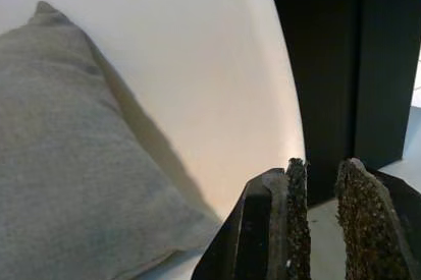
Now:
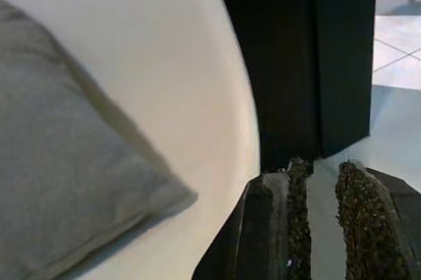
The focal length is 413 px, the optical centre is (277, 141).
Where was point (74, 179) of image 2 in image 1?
[104, 213]
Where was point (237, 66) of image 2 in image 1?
[288, 99]
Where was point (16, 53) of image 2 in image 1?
[54, 63]
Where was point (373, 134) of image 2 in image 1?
[406, 159]
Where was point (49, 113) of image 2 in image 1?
[83, 135]
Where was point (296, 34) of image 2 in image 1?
[338, 50]
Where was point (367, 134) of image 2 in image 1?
[400, 158]
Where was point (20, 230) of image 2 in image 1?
[42, 268]
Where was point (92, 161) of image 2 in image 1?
[124, 192]
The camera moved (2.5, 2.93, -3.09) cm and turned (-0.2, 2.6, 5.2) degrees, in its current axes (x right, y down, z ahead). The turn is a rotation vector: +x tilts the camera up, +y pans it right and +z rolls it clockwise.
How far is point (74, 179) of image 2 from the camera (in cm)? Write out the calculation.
Match in image 1: (104, 213)
Lens distortion: small
Corrected for the turn = (104, 213) rotated by (0.2, -2.6, -5.2) degrees = (89, 229)
Parallax in y = 229 − 179 = 50 px
Pixels from centre = 229 − 141 = 88 px
Depth = (focal length × move down − pixels from centre × move ahead) ÷ parallax = (413 × 2.93 − 88 × (-3.09)) ÷ 50 = (1210.09 − (-271.92)) ÷ 50 = 1482.01 ÷ 50 = 29.6 cm
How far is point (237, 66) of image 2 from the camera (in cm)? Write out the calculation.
Match in image 1: (288, 99)
Lens distortion: small
Corrected for the turn = (288, 99) rotated by (0.2, -2.6, -5.2) degrees = (265, 98)
Parallax in y = 98 − 66 = 32 px
Pixels from centre = 98 − 141 = -43 px
Depth = (focal length × move down − pixels from centre × move ahead) ÷ parallax = (413 × 2.93 − (-43) × (-3.09)) ÷ 32 = (1210.09 − 132.87) ÷ 32 = 1077.22 ÷ 32 = 33.7 cm
